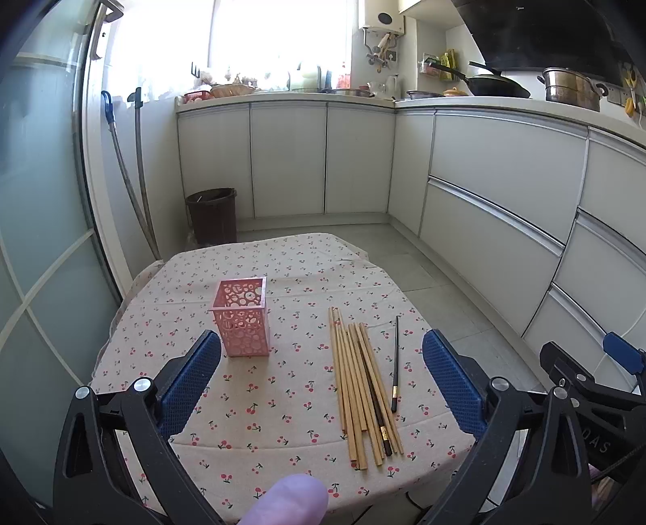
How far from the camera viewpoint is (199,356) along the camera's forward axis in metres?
0.086

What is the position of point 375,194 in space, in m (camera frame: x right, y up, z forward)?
(0.312, 0.414, 1.429)

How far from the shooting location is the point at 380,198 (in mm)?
1449

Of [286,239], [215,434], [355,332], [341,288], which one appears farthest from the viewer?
[286,239]

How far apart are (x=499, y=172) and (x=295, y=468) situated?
896 mm

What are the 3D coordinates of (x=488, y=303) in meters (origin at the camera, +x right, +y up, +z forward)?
(0.583, -0.139, 0.732)

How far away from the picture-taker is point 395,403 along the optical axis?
28.5cm

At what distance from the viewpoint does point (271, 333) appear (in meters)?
0.404

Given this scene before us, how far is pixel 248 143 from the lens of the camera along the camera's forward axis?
3.744 ft

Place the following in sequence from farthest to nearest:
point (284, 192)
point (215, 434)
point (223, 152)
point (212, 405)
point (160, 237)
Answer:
point (284, 192) > point (223, 152) > point (160, 237) > point (212, 405) > point (215, 434)

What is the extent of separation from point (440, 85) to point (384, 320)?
5.733ft

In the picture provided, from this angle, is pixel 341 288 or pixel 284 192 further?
pixel 284 192

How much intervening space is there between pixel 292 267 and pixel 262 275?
0.073 m

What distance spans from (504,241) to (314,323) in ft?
2.165

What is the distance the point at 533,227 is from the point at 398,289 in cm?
47.0

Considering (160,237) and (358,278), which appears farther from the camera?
(160,237)

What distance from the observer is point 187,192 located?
119.2cm

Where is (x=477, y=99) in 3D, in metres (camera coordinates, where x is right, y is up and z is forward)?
(0.530, 0.562, 0.592)

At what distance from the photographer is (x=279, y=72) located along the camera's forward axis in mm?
1417

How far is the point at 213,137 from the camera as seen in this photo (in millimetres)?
1081

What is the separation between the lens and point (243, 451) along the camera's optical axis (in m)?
0.221

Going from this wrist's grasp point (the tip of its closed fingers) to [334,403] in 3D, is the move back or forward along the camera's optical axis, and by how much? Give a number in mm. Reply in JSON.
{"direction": "forward", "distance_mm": 162}

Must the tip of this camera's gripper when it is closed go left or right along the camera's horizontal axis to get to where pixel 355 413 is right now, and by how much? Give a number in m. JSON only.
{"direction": "right", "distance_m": 0.041}

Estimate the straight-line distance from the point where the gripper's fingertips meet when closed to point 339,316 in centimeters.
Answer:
31.9

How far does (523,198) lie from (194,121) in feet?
4.756

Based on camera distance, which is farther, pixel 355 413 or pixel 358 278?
pixel 358 278

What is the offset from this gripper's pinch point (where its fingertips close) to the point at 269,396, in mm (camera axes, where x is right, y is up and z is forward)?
(-72, -145, 167)
